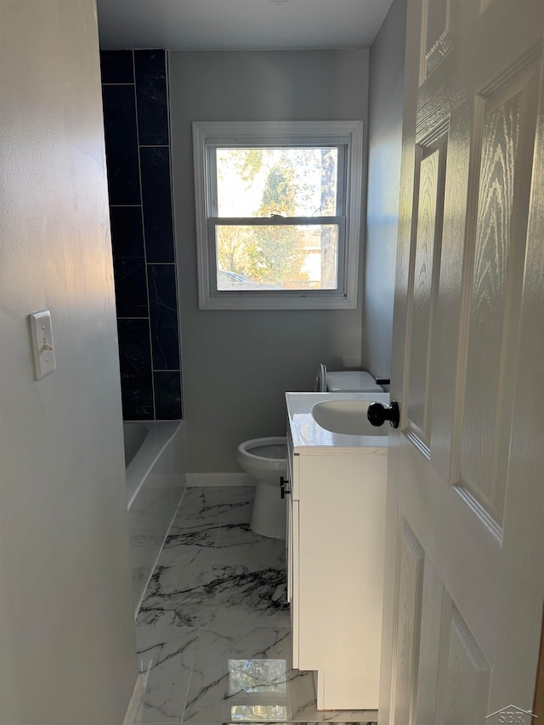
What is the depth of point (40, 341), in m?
0.958
